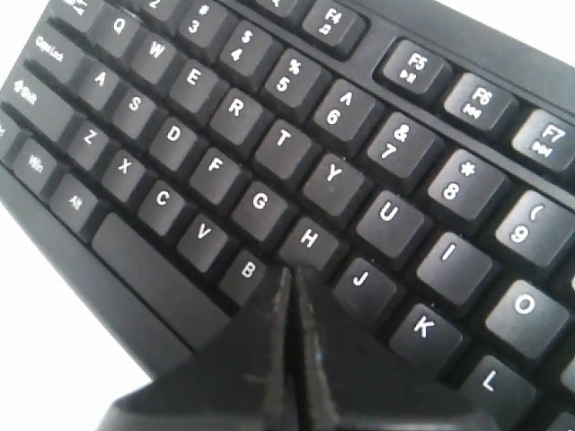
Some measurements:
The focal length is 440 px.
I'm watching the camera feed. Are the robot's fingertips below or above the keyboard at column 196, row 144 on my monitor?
Below
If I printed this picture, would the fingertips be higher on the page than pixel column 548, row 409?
Yes
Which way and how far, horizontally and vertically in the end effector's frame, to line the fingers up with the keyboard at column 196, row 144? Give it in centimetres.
3.0 centimeters left / 4.0 centimeters up
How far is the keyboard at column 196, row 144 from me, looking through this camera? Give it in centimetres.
14.2 centimeters
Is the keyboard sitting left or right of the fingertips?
Left
